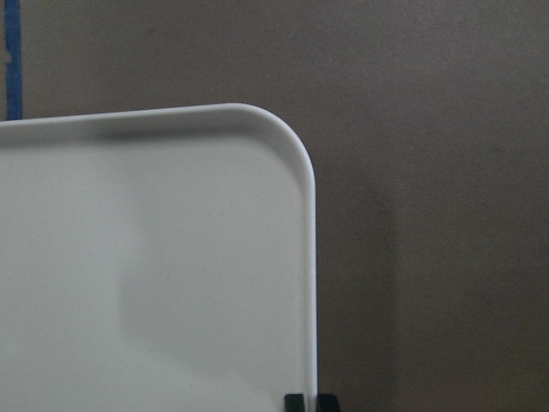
I'd like the distance from the camera to the point at (491,378).
Answer:
6 in
Find the depth of the point at (27,331).
Answer:
8 in
At what distance from the camera does the point at (184,128) appear?
Answer:
7 in
Estimate depth: the point at (99,360).
Answer:
7 in
distance camera the point at (200,169)
Answer:
7 in
